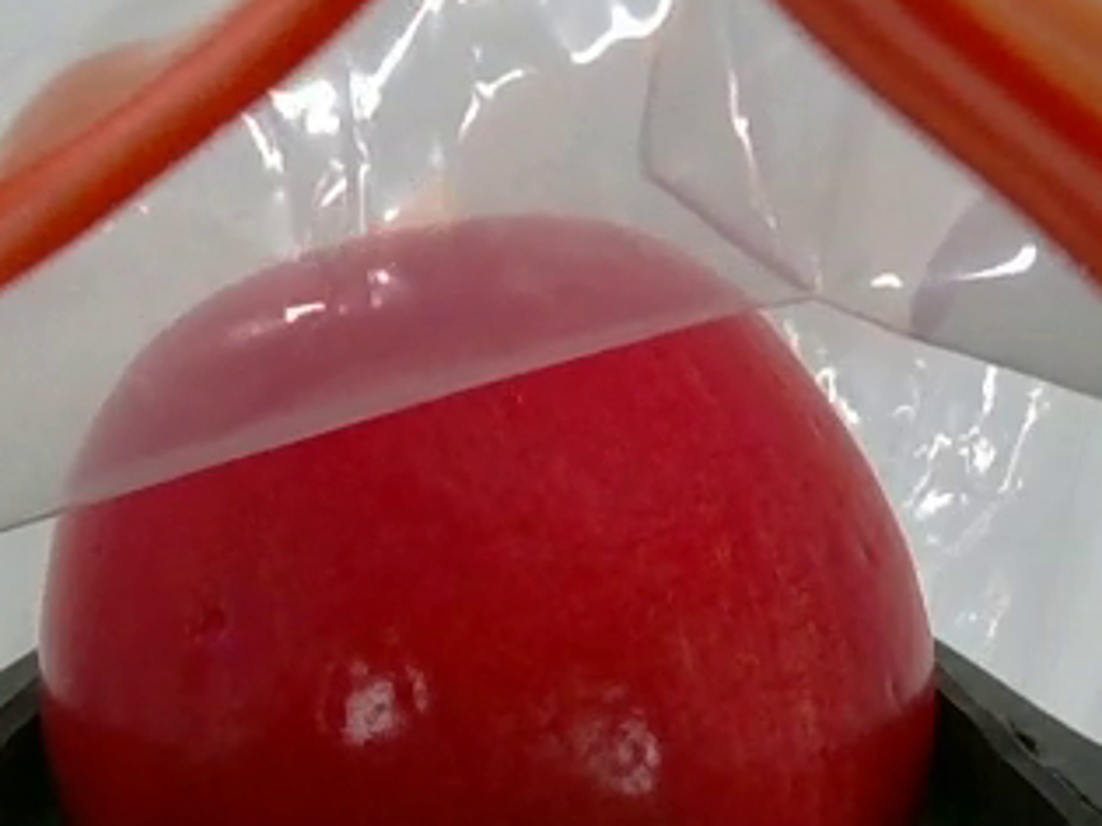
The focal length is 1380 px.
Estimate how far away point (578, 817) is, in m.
0.095
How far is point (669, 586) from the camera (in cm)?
9.8
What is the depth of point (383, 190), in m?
0.304
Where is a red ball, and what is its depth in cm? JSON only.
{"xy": [491, 719], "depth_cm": 9.5}
